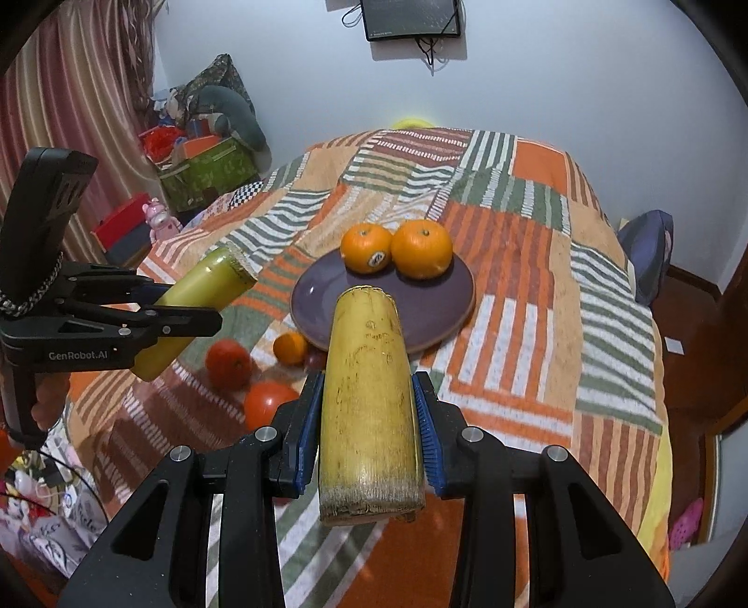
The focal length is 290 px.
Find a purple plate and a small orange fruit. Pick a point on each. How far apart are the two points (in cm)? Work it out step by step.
Purple plate: pixel (323, 290), depth ~ 32.0 cm
Small orange fruit: pixel (290, 347), depth ~ 25.0 cm
Gap in the image plane ~ 5.8 cm
Depth gap = 32.0 - 25.0 = 7.0 cm
Straight-line distance = sqrt(gap in the image plane**2 + depth gap**2) = sqrt(5.8**2 + 7.0**2) = 9.1 cm
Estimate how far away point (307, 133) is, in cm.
130.8
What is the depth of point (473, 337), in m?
0.25
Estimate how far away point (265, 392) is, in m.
0.20
